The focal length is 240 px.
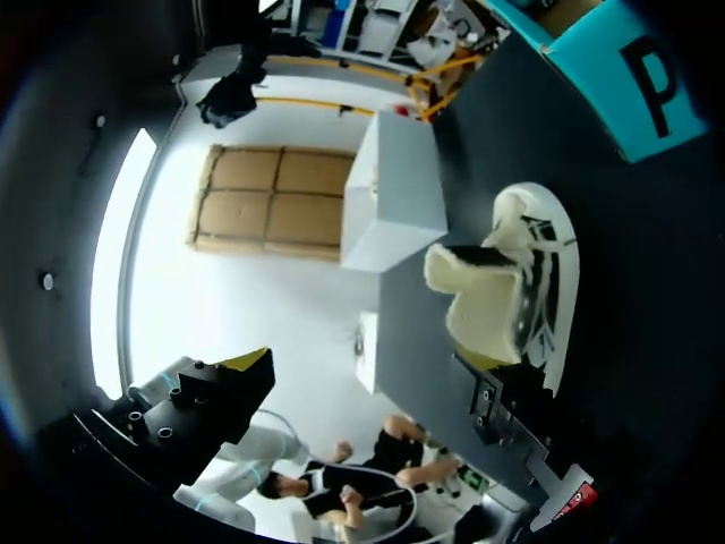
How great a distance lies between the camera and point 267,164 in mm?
1486

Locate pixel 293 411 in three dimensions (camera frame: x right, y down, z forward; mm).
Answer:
(-470, 977, 1381)

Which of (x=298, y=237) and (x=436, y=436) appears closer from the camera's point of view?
(x=436, y=436)

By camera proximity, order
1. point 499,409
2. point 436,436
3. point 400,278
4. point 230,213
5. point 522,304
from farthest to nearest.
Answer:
1. point 230,213
2. point 400,278
3. point 436,436
4. point 522,304
5. point 499,409

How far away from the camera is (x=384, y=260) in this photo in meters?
0.624

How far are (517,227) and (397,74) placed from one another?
2.262 m

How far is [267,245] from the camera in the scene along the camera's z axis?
4.636 feet

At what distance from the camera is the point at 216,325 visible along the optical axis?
4.412 ft

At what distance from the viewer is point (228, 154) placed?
1.432 m

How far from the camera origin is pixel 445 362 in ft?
1.263

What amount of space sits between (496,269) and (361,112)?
1483 millimetres

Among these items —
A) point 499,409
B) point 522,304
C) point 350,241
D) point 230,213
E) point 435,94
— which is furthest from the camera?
point 435,94

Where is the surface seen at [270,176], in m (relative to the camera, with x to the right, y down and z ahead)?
(-0.635, -0.629, 1.478)

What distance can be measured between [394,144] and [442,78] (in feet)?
6.477

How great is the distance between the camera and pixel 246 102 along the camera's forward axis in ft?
3.381

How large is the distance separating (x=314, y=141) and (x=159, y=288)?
5.306 feet

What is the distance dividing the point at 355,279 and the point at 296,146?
1.055 m

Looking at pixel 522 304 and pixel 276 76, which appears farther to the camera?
pixel 276 76

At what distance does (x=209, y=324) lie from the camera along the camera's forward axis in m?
1.330

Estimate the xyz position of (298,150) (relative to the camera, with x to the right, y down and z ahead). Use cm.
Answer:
(-46.7, -85.3, 155.1)

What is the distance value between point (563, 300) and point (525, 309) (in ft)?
0.177

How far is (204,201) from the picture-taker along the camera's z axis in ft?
4.428

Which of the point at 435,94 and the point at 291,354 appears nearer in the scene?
the point at 291,354
